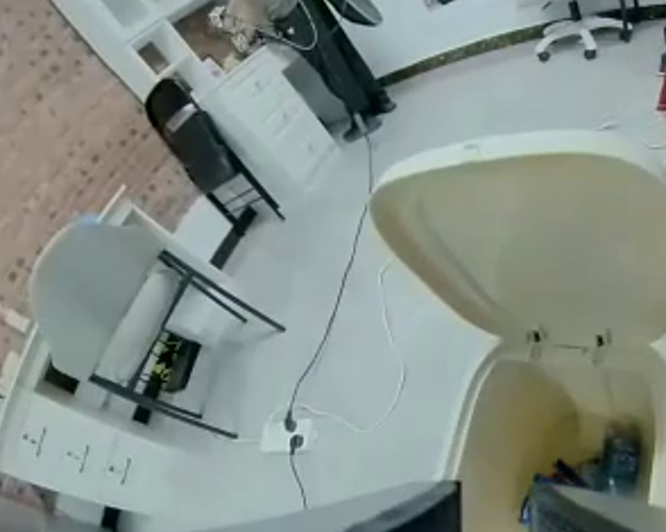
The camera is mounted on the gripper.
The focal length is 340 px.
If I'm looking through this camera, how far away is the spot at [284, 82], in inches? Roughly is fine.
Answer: 76 in.
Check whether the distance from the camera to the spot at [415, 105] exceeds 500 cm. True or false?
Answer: False.
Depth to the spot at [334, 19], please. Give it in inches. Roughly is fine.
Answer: 71 in.
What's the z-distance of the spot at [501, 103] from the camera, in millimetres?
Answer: 1418 mm.
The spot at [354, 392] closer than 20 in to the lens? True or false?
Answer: False.
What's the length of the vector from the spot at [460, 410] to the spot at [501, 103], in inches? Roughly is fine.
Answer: 62 in.
